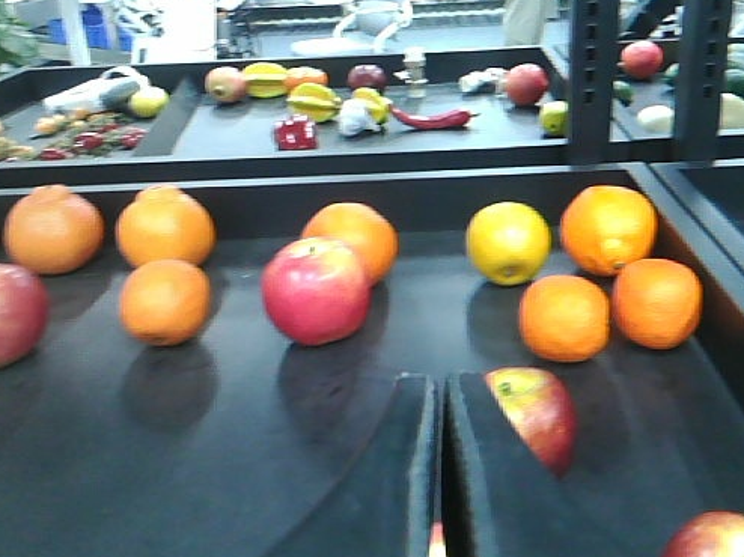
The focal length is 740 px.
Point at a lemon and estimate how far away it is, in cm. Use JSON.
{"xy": [506, 235], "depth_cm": 72.5}
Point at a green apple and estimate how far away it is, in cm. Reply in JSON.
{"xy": [148, 101], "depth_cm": 147.1}
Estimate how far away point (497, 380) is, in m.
0.478
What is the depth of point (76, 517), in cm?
48.9
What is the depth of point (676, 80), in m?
0.899
